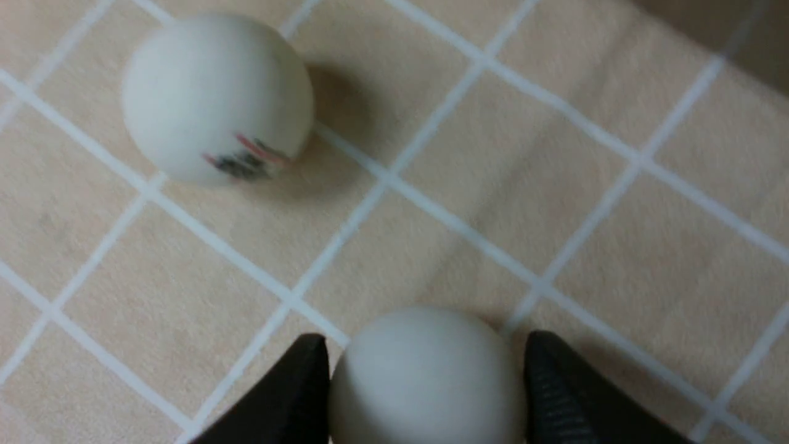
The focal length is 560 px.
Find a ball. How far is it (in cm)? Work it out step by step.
Location: (217, 105)
Endpoints: (123, 112), (310, 84)
Apparent size = sqrt((310 - 123)^2 + (112 - 84)^2) = 189 px
Physical size ≈ 3.9 cm
Distance = focal length * physical size / apparent size = 560 * 3.9 / 189 = 11.6 cm
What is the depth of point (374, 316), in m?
0.138
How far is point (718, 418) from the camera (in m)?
0.129
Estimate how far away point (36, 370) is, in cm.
14.2
